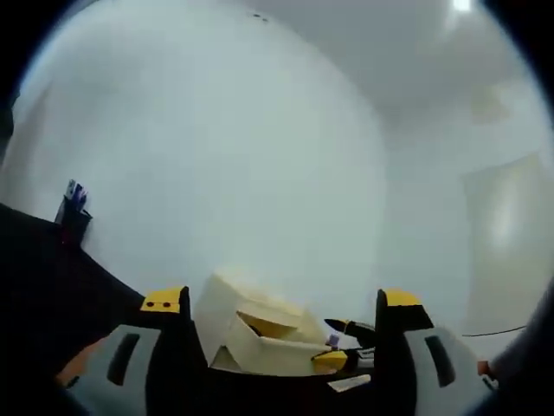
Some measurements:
Of the point at 331,77 and the point at 149,87, the one in front from the camera's view is the point at 149,87.
The point at 177,100 appears at a camera distance of 44 cm.
Between the point at 222,228 and the point at 358,312, the one that comes first in depth is the point at 222,228.
The point at 370,203 and the point at 265,186 differ in depth, and the closer of them is the point at 265,186.
